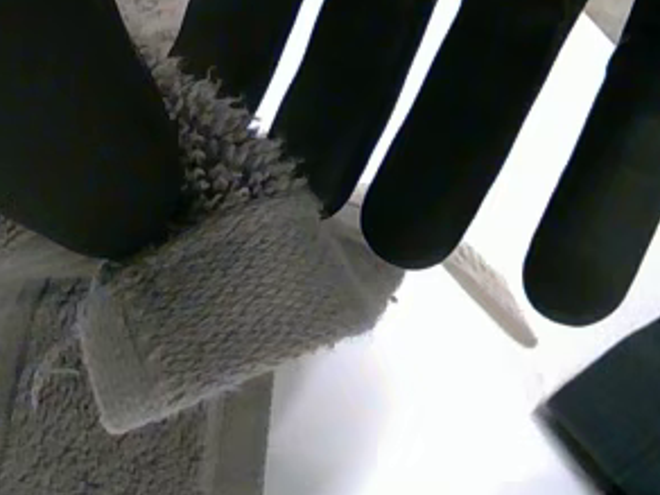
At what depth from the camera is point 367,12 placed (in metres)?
0.134

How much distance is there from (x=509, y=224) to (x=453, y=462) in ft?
0.483

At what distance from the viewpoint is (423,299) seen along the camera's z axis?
1.034ft

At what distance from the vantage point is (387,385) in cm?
28.1

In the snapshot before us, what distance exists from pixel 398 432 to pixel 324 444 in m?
0.030

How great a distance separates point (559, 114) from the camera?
501mm

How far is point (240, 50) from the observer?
0.432 feet

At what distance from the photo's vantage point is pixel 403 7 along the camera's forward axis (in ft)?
0.440

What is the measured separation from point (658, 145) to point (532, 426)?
0.668ft

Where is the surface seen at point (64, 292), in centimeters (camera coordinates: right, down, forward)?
(-6.4, 1.1, 21.4)

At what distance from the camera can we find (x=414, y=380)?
11.36 inches

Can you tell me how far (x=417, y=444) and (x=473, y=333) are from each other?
0.061m

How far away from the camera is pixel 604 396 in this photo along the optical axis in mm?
299

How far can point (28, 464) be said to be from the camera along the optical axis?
18.8 centimetres

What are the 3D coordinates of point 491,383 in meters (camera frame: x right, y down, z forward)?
(0.056, 0.047, 0.309)

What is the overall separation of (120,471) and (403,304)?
132mm

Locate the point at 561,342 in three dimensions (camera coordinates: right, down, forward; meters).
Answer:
(0.090, 0.037, 0.348)
